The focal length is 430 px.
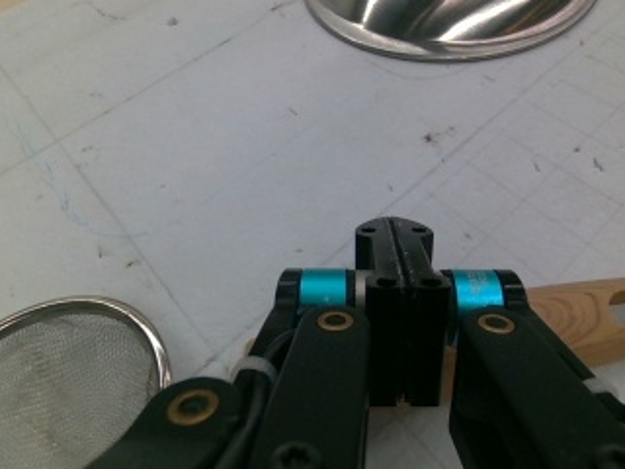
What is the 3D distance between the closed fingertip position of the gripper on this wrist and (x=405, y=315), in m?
0.04

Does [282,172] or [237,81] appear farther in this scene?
[237,81]

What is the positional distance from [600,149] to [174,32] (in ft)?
0.66

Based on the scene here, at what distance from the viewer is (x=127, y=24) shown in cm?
23.0

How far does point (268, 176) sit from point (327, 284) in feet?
0.27

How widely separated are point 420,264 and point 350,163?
0.08m

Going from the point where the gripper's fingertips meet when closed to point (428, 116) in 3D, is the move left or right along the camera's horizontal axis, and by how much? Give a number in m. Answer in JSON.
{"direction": "right", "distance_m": 0.026}

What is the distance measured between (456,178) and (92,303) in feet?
0.40

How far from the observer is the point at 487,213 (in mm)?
136

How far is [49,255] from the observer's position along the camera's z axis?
156 mm

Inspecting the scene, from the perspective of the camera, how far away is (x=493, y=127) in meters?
0.15

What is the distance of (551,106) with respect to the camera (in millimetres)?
155

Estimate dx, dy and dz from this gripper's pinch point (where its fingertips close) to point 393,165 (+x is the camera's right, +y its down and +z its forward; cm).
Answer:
(1.0, -3.3, 4.0)

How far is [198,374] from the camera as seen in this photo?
0.404ft

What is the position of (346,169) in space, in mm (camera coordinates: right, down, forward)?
(13, -24, 155)

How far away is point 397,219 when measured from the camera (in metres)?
0.10

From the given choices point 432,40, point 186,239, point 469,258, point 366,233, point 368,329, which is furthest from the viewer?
point 432,40

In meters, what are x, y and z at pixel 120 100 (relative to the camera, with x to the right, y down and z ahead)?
(-0.085, -0.060, 0.197)

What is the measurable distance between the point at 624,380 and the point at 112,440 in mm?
137

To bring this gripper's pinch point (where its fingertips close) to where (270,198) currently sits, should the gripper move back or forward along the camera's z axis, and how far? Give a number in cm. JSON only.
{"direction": "forward", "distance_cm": 4.1}

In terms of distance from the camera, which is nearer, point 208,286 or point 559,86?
point 208,286

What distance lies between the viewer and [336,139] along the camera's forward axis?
163 millimetres

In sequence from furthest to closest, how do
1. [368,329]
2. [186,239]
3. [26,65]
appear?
1. [26,65]
2. [186,239]
3. [368,329]

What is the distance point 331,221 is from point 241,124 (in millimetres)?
63

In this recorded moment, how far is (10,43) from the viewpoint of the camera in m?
0.24

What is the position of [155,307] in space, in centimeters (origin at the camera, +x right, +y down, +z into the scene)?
(-4.9, 2.3, 13.8)

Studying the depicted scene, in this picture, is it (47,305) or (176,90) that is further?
(176,90)
